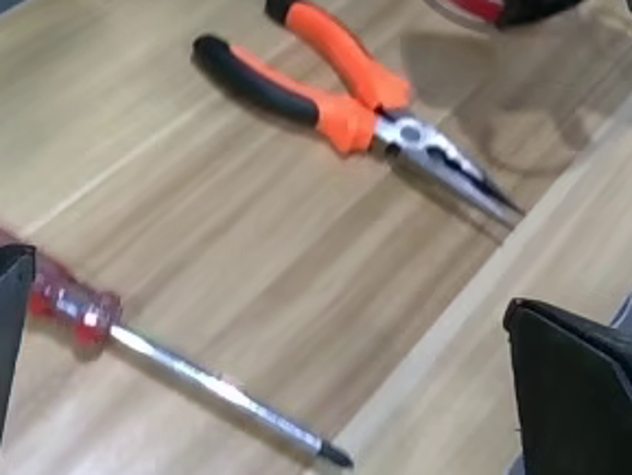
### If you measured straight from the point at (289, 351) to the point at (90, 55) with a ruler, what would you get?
17.5 centimetres.

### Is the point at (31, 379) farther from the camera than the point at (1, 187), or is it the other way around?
The point at (1, 187).

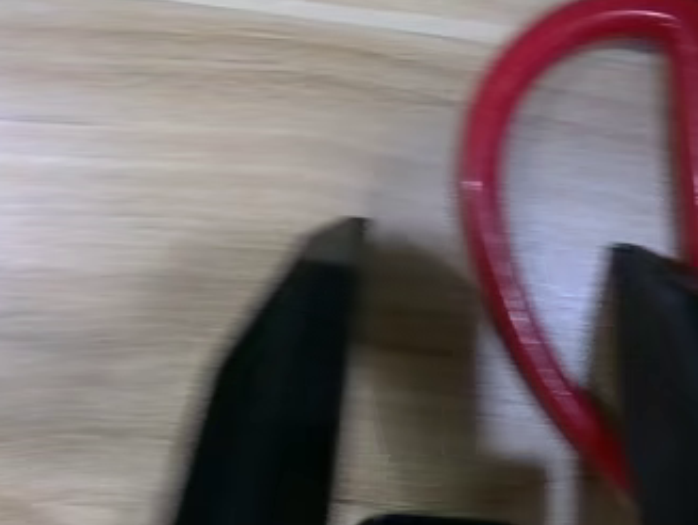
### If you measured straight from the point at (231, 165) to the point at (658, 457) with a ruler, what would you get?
7.8 centimetres.

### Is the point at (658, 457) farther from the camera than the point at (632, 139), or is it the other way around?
The point at (632, 139).

